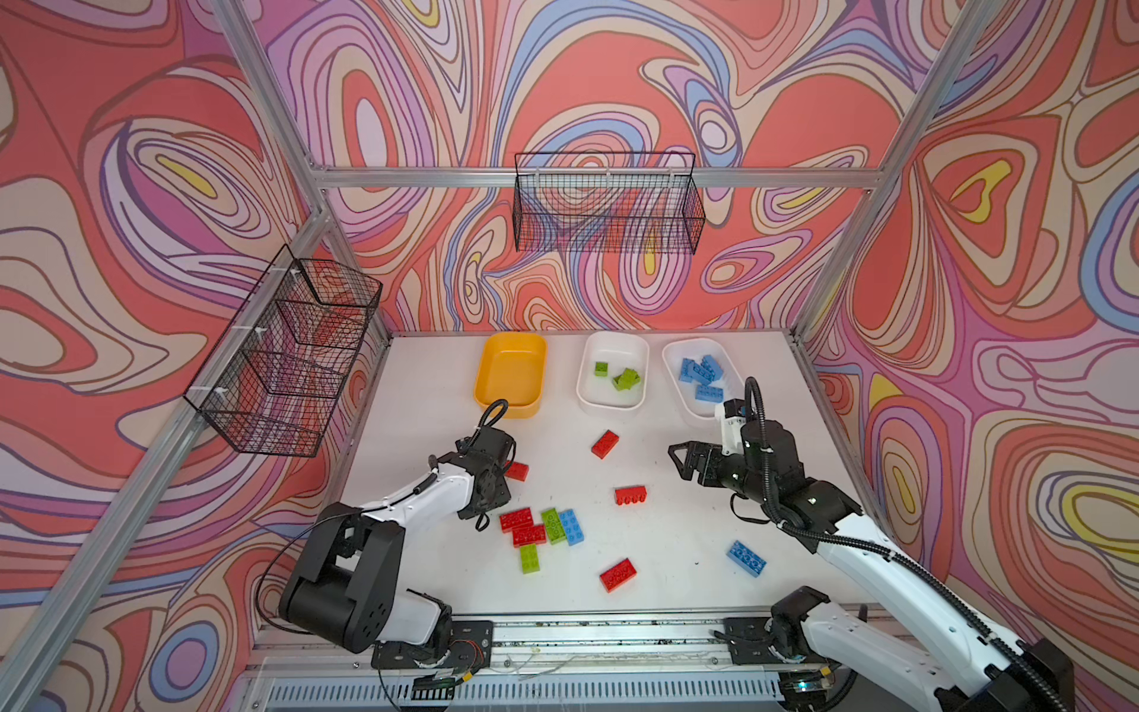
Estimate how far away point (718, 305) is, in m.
1.236
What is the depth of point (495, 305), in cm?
121.7
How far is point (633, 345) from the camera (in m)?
1.142
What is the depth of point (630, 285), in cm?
118.3
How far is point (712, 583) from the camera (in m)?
0.816
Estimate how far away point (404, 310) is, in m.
1.227
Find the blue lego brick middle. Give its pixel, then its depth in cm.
(707, 394), 108.5 cm
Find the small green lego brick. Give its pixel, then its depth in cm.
(630, 378), 108.9 cm
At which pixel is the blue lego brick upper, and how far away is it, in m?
(689, 370), 1.114 m
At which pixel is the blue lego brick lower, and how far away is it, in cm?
(706, 374), 111.6 cm
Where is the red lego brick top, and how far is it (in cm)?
(602, 448), 99.0 cm
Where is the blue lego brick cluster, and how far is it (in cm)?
(570, 520), 87.5 cm
